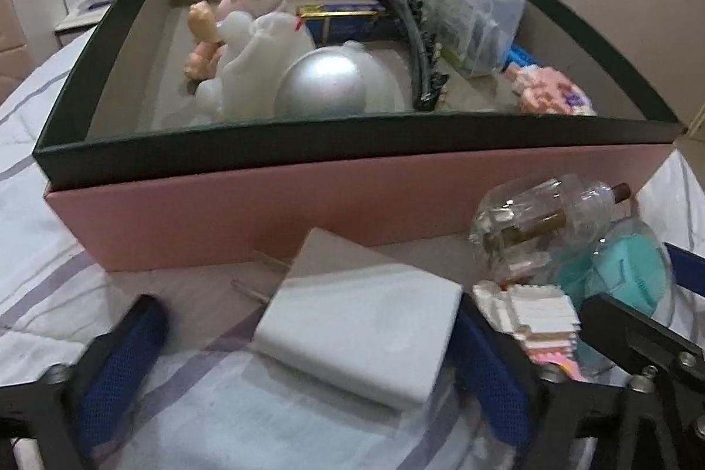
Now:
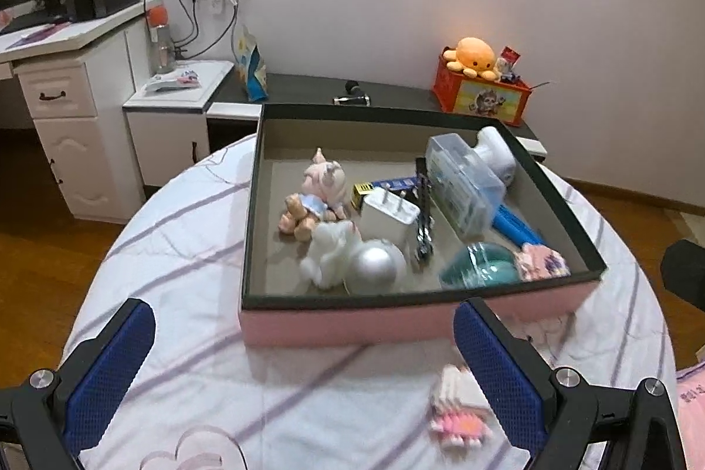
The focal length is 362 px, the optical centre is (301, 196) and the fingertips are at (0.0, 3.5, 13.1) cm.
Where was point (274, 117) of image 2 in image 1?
out of view
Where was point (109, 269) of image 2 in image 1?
out of view
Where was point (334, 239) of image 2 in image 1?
[250, 30]
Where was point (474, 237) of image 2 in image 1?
[484, 80]
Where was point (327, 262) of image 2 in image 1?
[238, 72]
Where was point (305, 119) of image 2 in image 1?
out of view
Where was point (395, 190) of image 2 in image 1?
[360, 15]
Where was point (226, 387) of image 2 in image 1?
[70, 352]
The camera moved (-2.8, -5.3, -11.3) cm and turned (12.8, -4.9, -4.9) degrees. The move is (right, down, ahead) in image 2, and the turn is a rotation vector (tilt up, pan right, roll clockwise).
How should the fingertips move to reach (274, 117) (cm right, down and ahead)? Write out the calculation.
Match in image 1: out of view, so can't triangulate
Estimated depth: about 36.9 cm
Right of the camera: about -2.7 cm
Down from the camera: about -8.2 cm
From the fingertips = (right, down, depth) - fingertips = (-2.7, -8.2, 36.9) - (0.0, 3.5, 13.1) = (-2.7, -11.7, 23.8) cm
If I closed now, would that point be between the fingertips? no
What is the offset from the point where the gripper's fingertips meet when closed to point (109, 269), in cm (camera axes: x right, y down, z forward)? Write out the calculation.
Match in image 1: out of view, so can't triangulate
Estimated depth: about 26.2 cm
Right of the camera: about -15.6 cm
Down from the camera: about 5.9 cm
From the fingertips = (right, down, depth) - fingertips = (-15.6, 5.9, 26.2) - (0.0, 3.5, 13.1) = (-15.6, 2.4, 13.1) cm
If I closed now, would that point be between the fingertips? no
